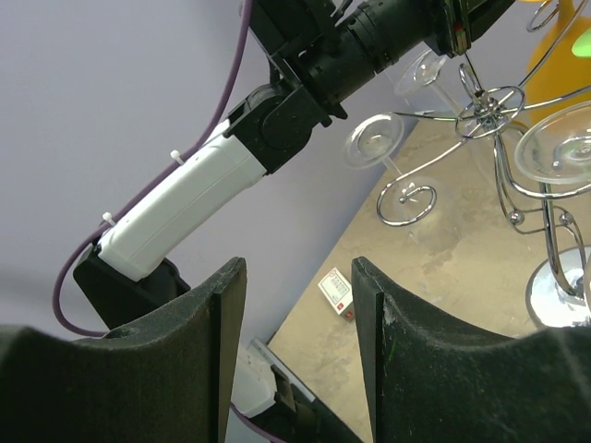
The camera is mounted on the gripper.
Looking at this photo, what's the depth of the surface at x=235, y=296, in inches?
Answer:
4.8 in
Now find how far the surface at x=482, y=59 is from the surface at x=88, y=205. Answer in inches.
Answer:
33.0 in
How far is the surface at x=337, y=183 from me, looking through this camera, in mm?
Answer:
912 mm
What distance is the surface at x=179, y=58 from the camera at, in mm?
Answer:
706 mm
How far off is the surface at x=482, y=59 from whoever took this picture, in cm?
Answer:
74.8 cm
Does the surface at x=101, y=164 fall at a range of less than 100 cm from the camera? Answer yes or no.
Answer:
Yes
